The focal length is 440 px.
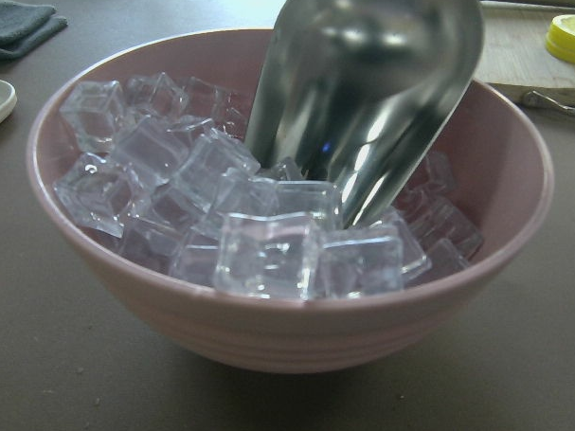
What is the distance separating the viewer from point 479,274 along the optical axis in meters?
0.13

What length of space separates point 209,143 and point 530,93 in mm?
285

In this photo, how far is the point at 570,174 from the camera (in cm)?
30.8

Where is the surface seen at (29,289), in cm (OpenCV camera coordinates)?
(-14.0, 4.0, 23.9)

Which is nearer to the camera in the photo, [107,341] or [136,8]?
[107,341]

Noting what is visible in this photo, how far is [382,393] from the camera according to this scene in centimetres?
20.2

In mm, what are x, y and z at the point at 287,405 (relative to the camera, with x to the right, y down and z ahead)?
(0, 85, 197)

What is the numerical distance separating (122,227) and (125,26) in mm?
389

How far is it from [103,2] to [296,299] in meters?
0.54

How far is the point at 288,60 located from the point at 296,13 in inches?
0.81

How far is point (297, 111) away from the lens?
0.20 meters

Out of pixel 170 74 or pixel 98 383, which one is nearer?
pixel 98 383

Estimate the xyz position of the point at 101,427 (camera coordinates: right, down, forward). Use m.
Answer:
(-0.081, 0.092, 0.190)

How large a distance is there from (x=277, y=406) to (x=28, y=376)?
0.386 ft

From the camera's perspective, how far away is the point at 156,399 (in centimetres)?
19.9

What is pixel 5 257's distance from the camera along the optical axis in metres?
0.26

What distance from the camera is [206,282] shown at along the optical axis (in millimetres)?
142

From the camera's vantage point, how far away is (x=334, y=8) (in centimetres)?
19.0

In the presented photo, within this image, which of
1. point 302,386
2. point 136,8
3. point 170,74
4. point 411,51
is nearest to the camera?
point 411,51

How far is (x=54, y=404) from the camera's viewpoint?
197 mm

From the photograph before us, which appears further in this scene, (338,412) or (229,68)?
(229,68)

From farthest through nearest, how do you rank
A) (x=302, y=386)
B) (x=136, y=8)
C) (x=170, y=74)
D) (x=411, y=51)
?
(x=136, y=8) → (x=170, y=74) → (x=302, y=386) → (x=411, y=51)

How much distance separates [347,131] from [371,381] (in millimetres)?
116
